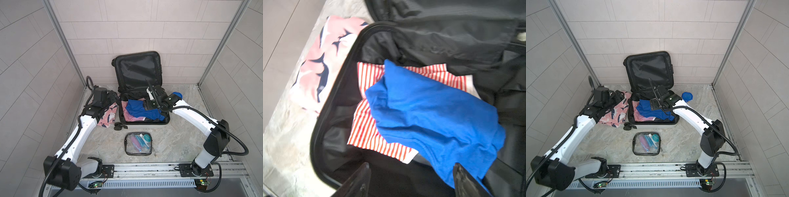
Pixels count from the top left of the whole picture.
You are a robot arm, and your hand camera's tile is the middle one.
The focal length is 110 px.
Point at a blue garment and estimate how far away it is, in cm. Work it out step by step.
Location: (436, 116)
Endpoints: (367, 90), (495, 159)
Apparent size = sqrt((495 - 367)^2 + (159 - 90)^2) = 145 px
Physical size ≈ 28.2 cm
Distance = focal length * physical size / apparent size = 110 * 28.2 / 145 = 21.4 cm
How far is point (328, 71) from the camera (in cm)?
37.1
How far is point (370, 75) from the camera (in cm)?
27.4
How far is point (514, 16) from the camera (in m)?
0.176
